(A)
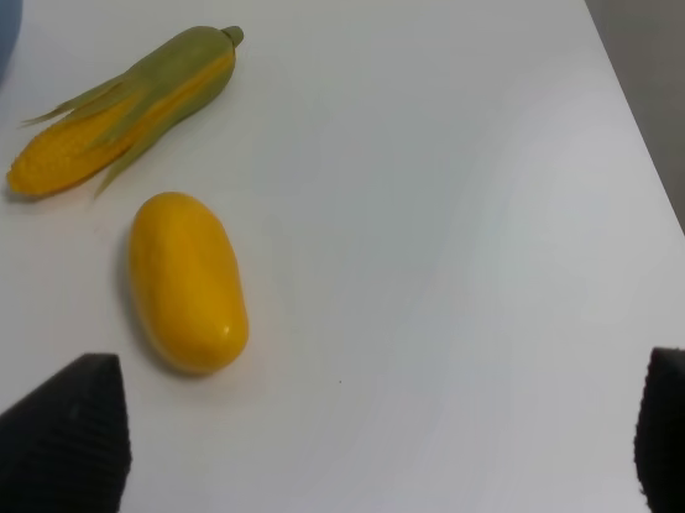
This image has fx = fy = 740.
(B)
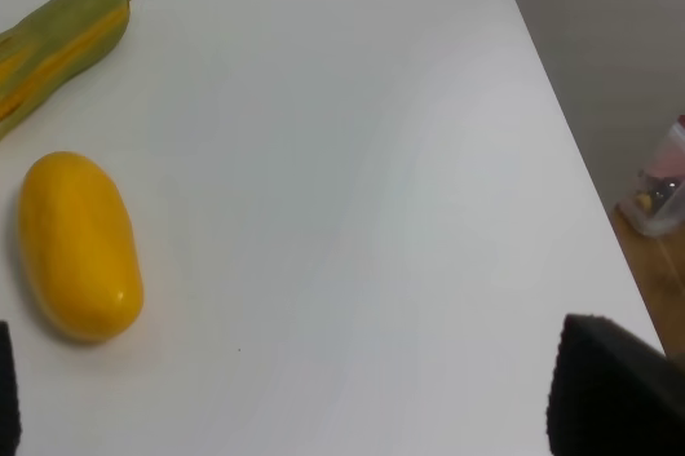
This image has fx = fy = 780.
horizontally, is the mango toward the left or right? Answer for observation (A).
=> Left.
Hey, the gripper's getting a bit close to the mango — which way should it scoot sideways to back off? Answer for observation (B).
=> Right.
